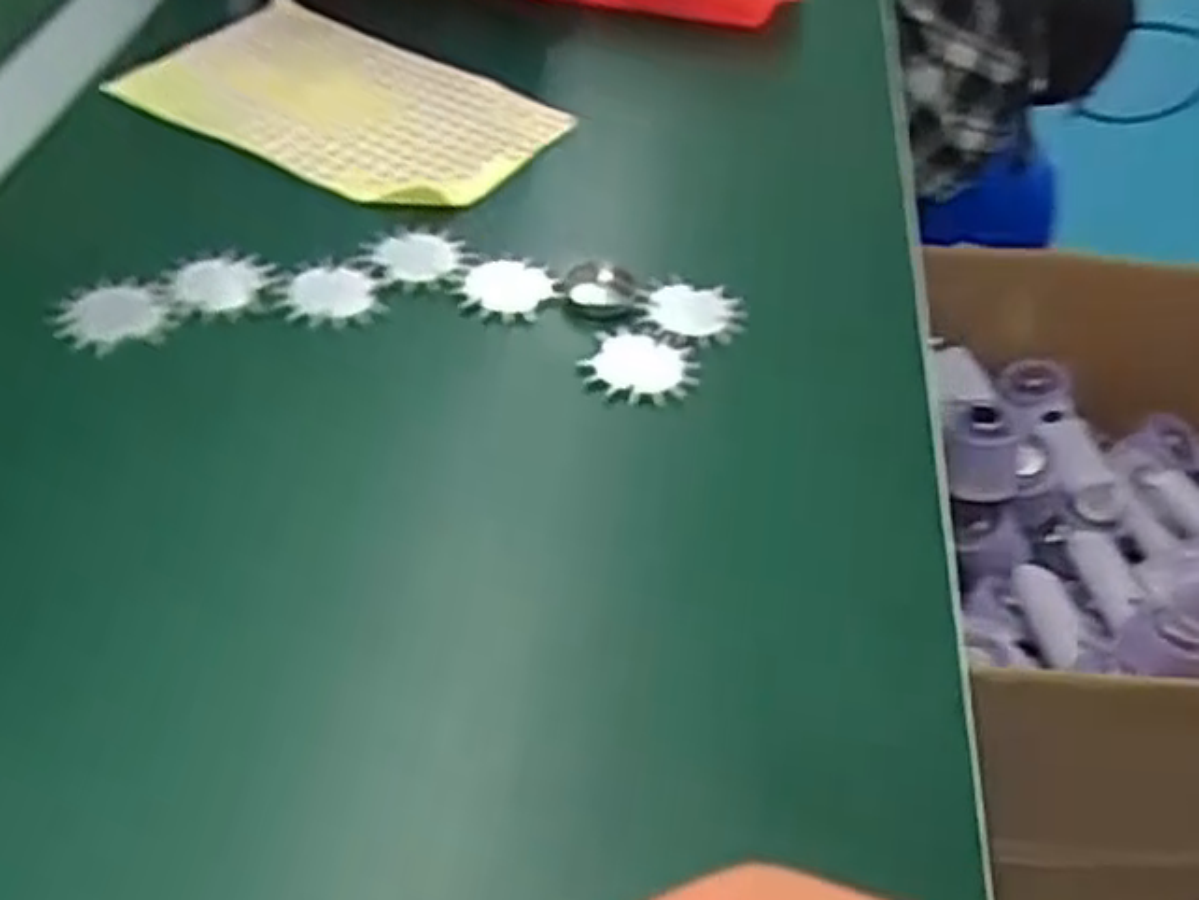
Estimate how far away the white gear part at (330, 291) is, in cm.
48.8
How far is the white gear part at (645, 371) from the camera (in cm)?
48.3
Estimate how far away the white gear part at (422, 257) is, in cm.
51.2
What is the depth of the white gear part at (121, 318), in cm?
46.7
